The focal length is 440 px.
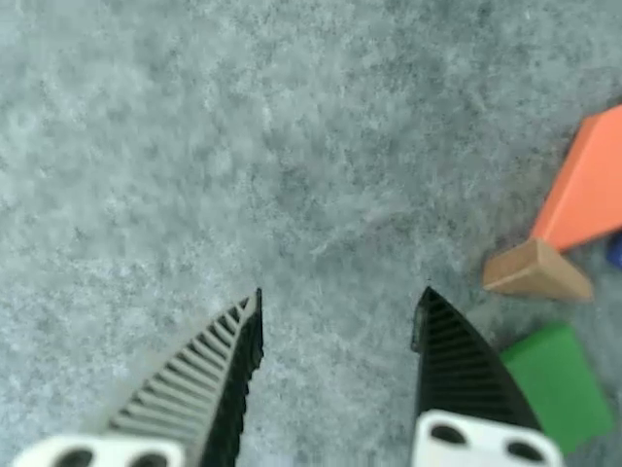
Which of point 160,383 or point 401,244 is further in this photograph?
point 401,244

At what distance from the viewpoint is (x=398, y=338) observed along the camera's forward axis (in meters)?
0.139

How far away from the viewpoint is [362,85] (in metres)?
0.135

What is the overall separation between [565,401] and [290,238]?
3.69 inches

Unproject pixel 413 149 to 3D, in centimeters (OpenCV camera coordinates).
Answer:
(3.4, -2.5, 13.6)

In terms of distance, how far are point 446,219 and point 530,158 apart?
0.103 ft

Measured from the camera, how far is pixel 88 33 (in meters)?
0.134

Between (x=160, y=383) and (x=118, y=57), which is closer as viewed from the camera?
(x=160, y=383)

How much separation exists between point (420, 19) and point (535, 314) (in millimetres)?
97

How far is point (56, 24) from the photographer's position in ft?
0.440

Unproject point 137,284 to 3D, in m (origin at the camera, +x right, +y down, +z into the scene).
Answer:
(-0.051, 0.017, 0.138)

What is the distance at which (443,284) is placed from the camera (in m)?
0.138

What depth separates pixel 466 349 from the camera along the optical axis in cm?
9.7

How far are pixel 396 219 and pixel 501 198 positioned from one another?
0.033 metres

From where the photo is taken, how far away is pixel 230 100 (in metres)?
0.136

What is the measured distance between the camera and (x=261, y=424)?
0.468ft

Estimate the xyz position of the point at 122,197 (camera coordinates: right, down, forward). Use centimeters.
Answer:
(-5.5, -1.0, 13.7)

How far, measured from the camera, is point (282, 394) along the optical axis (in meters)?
0.141

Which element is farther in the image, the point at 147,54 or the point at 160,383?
the point at 147,54

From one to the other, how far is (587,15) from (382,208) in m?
0.086

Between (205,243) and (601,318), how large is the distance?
12.6 cm
